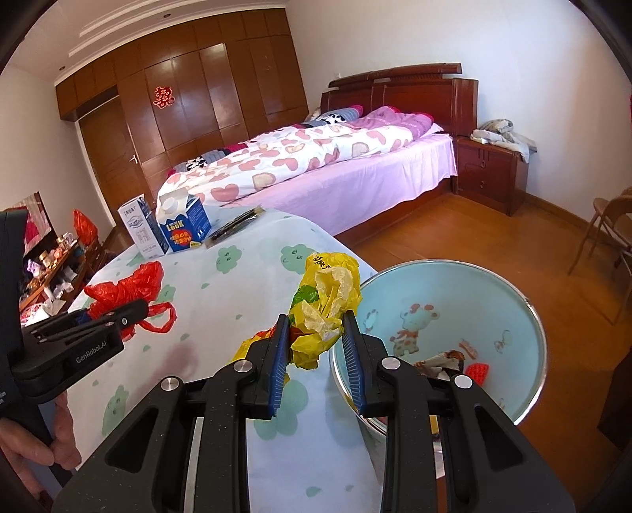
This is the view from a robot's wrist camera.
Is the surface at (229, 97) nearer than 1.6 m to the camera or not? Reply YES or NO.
NO
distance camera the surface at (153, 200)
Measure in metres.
3.07 m
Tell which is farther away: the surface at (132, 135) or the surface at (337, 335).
the surface at (132, 135)
